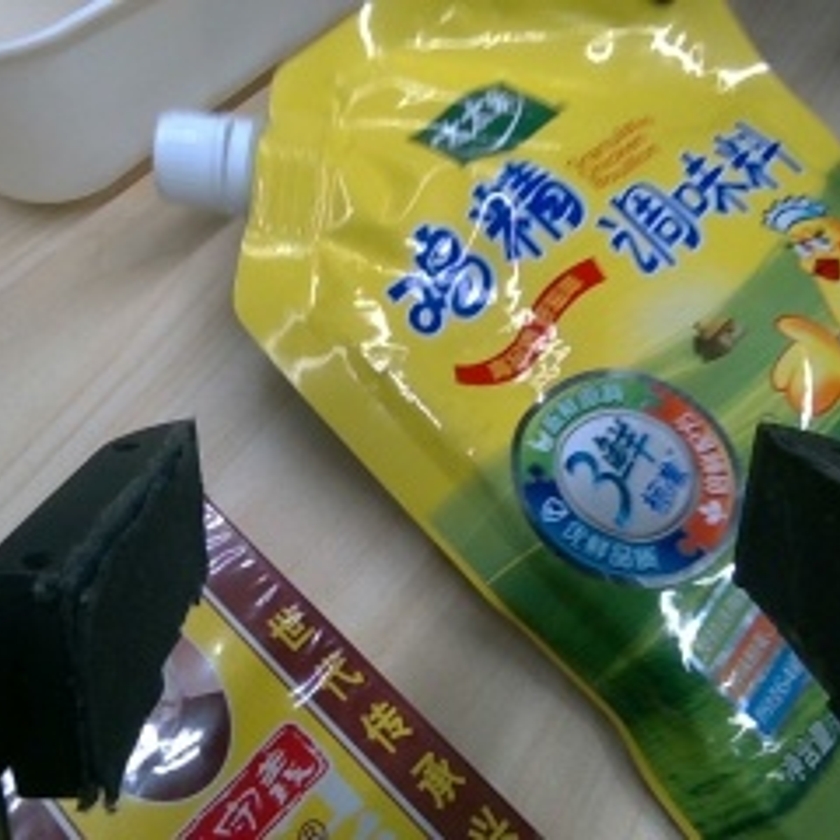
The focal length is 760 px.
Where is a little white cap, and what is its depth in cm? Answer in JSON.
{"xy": [201, 141], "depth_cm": 17.0}
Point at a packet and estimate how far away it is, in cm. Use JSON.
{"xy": [288, 750], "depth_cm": 11.7}
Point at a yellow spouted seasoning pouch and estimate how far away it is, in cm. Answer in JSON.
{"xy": [582, 267], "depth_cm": 15.6}
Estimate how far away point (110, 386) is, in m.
0.174
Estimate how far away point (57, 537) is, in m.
0.068
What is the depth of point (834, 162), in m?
0.179
